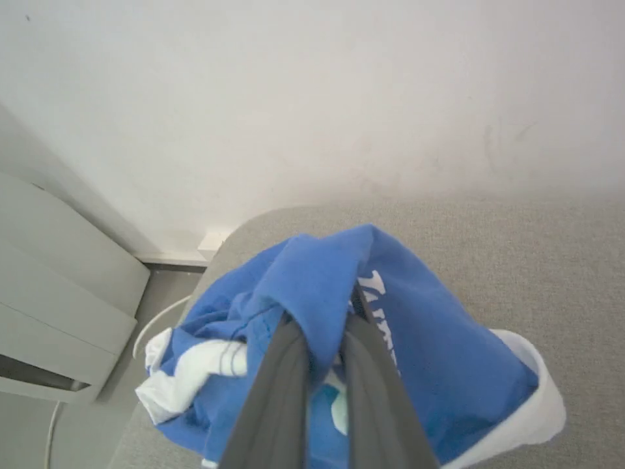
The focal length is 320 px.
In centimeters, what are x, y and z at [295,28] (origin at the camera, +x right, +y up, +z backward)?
(-1.7, 21.4, -34.2)

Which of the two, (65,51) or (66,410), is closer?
(65,51)

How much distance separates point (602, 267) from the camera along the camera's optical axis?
0.208 metres

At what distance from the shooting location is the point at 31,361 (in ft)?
2.027

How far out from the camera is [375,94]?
0.367m

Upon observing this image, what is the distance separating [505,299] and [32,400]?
3.649 ft

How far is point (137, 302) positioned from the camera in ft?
2.868

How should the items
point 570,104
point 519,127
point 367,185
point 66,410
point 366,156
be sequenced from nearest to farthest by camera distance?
point 570,104 < point 519,127 < point 366,156 < point 367,185 < point 66,410

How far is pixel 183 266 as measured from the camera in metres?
0.950

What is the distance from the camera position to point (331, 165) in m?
0.473

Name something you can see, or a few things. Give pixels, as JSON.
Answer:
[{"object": "garment", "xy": [438, 372]}]

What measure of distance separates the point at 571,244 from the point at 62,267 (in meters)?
0.850

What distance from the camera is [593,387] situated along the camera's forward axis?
0.529 ft

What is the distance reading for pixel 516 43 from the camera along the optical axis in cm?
28.1

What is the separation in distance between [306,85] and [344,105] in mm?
49

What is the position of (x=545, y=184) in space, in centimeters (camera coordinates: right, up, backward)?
(29.3, 6.4, -37.8)

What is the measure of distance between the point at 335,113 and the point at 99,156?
19.41 inches

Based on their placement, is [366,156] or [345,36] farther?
[366,156]
